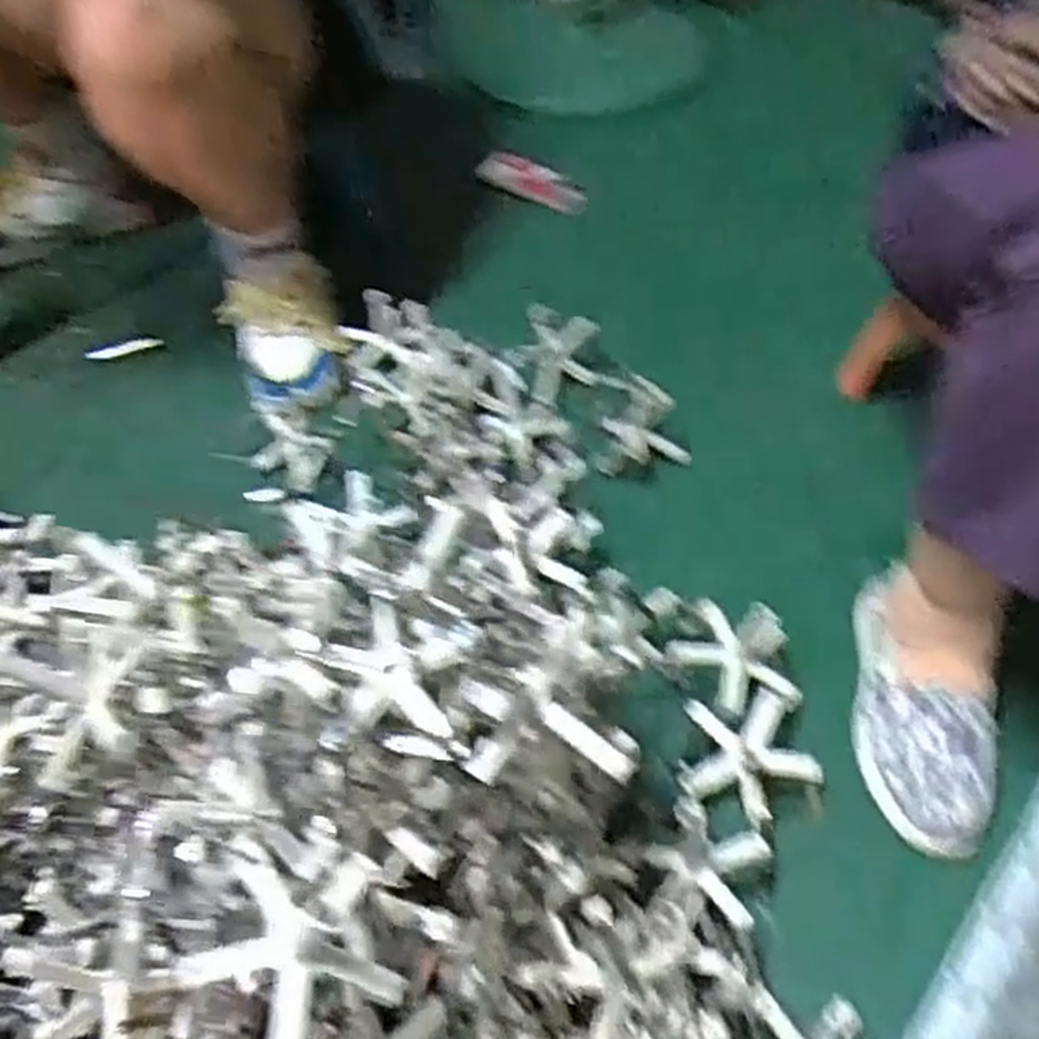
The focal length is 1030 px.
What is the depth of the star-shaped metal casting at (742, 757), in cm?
86.4
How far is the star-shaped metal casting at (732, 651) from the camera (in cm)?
92.3
